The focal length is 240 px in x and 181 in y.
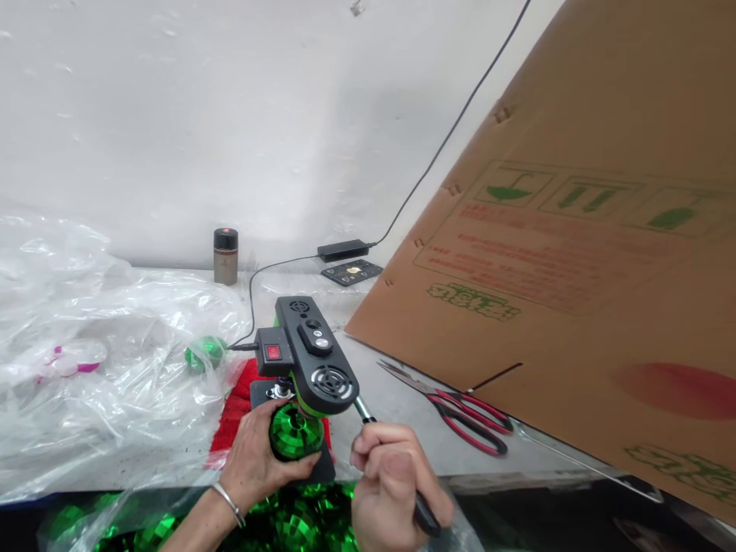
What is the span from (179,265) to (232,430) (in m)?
0.63

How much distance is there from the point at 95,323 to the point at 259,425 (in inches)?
16.47

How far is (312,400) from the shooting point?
20.2cm

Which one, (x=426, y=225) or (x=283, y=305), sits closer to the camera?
(x=283, y=305)

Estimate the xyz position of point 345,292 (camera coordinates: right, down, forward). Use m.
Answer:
(-0.046, 0.047, 0.531)

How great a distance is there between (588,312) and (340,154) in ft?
1.91

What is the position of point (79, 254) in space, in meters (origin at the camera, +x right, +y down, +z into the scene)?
(-0.741, -0.080, 0.405)

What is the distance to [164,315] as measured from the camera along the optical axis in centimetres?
25.7

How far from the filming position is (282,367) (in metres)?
0.22

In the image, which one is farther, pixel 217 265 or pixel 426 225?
pixel 217 265

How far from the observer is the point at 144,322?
372 millimetres

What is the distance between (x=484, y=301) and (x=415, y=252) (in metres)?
0.13

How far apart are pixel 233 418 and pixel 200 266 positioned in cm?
58.0

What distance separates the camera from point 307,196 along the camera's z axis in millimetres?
653

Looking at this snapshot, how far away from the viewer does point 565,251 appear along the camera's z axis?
15.38 inches

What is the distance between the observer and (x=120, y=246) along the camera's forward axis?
49.1cm

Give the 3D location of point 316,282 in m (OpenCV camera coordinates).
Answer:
(-0.105, 0.018, 0.522)

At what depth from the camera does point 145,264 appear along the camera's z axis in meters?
0.56

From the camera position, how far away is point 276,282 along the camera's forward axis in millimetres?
473

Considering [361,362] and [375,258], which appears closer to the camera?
[361,362]

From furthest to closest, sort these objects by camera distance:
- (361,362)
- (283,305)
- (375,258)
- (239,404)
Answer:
(375,258)
(361,362)
(239,404)
(283,305)

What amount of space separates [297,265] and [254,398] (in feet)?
1.21

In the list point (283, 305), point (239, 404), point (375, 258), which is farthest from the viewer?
point (375, 258)
